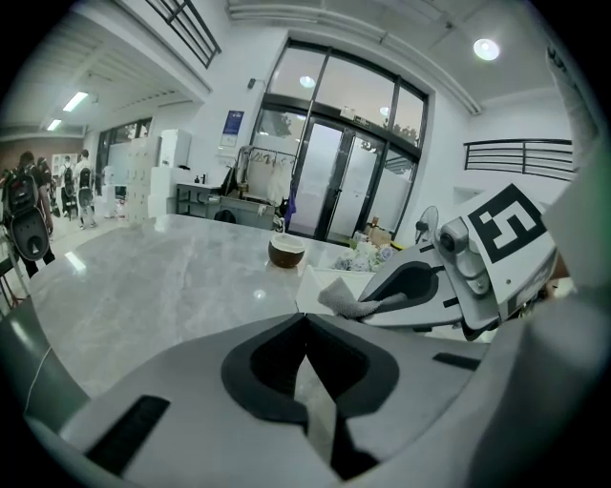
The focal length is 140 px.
Q1. the depth at pixel x=190, y=281?
A1. ~0.23 meters

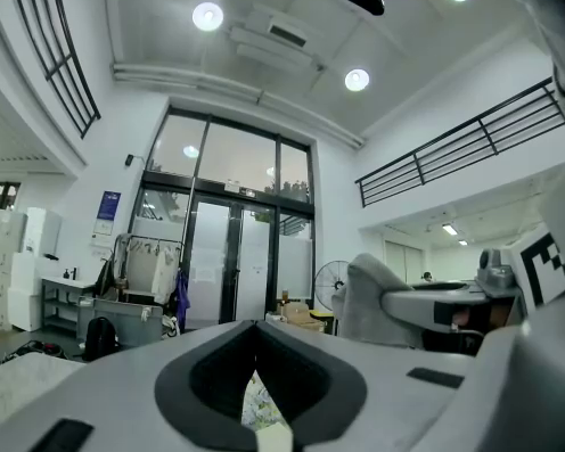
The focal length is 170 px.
Q2. the depth at pixel x=199, y=125?
A2. ~3.10 meters

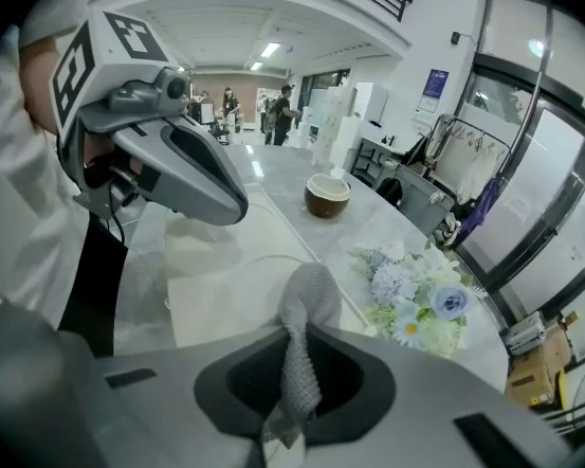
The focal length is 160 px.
Q3. the depth at pixel x=242, y=272?
A3. ~0.14 meters

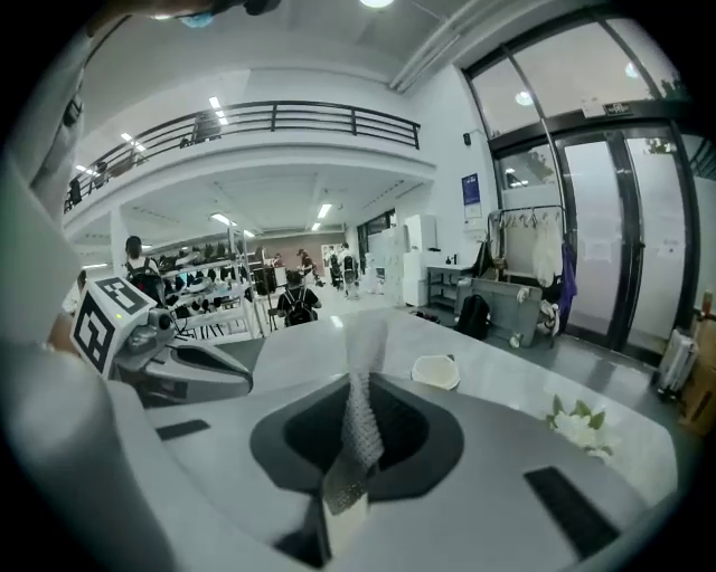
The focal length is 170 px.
Q4. the depth at pixel x=486, y=251?
A4. ~1.98 meters

